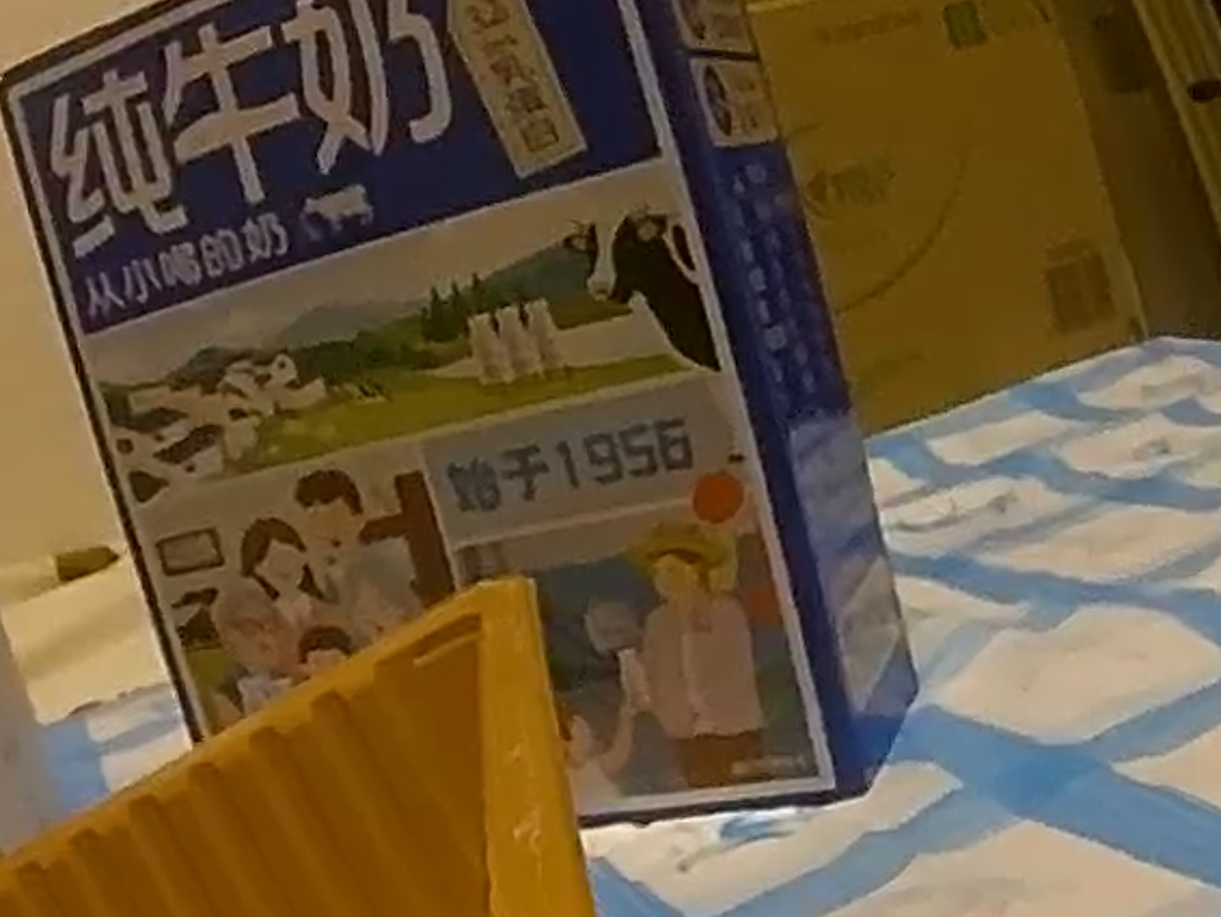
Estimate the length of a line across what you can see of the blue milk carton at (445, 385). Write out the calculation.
True span ≈ 23.7 cm
Opposite edges: (108, 478), (821, 282)
Span in pixels = √((821 - 108)² + (478 - 282)²) = 739 px
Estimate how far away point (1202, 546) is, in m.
0.575
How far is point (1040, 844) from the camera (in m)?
0.386
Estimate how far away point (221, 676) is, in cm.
53.2
